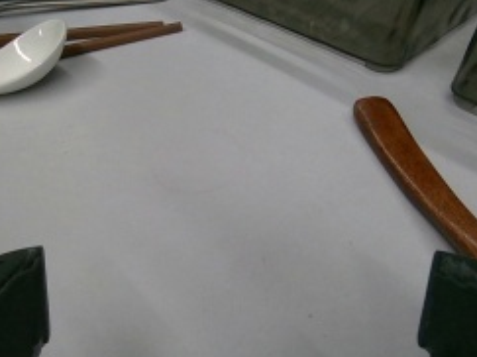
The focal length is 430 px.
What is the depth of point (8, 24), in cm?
27.6
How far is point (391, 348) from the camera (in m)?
0.122
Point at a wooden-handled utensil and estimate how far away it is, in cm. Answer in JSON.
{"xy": [421, 185], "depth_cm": 15.2}
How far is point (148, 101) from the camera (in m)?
0.208
